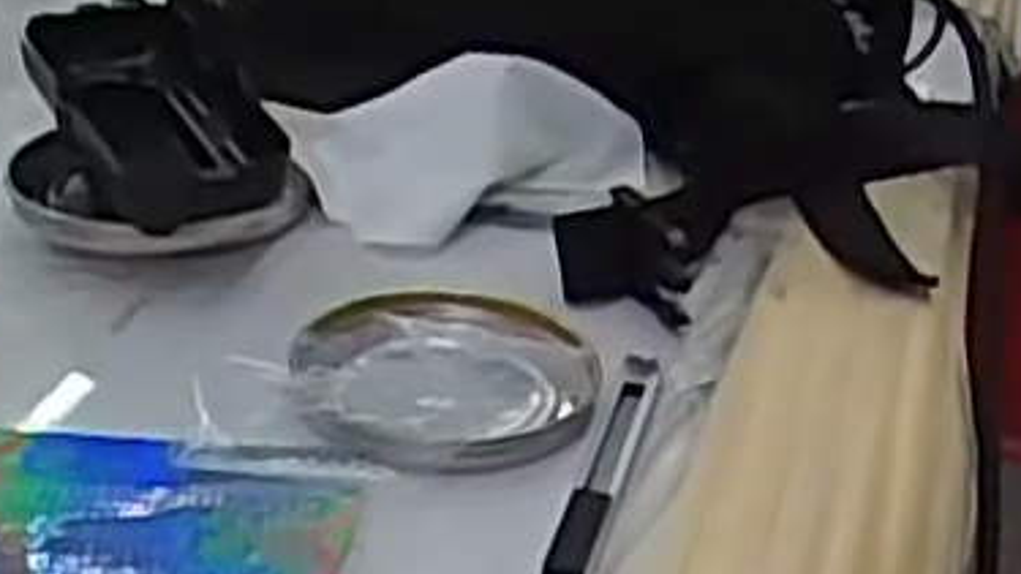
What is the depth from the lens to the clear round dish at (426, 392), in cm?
47.8
